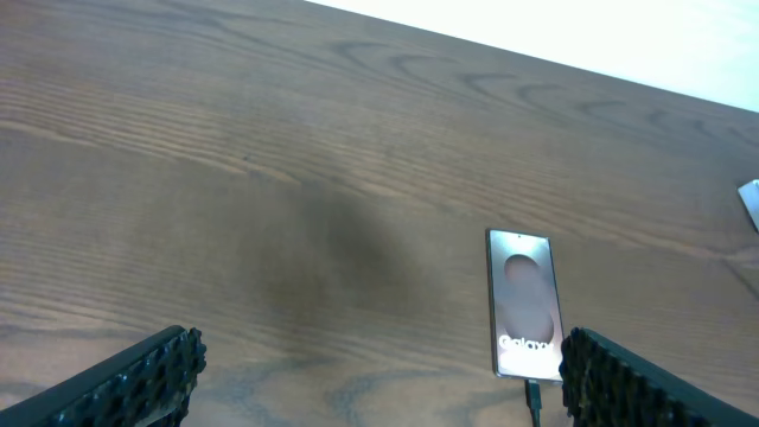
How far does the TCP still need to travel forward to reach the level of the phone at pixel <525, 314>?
The phone at pixel <525, 314>: 9.7 in.

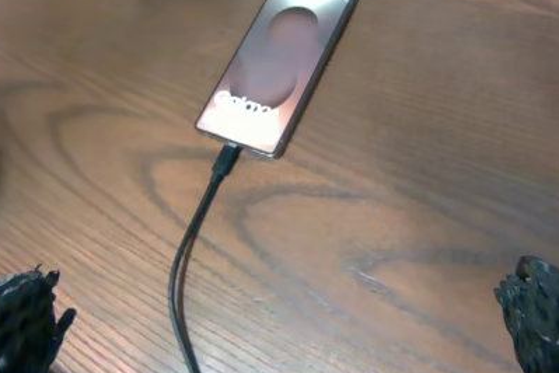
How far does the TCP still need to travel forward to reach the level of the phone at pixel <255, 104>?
The phone at pixel <255, 104>: 10.5 in.

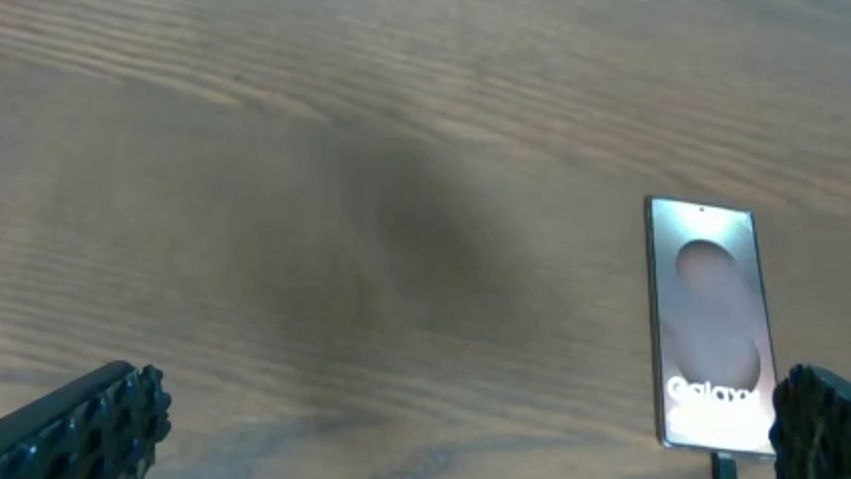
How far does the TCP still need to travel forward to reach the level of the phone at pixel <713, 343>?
The phone at pixel <713, 343>: 9.7 in.

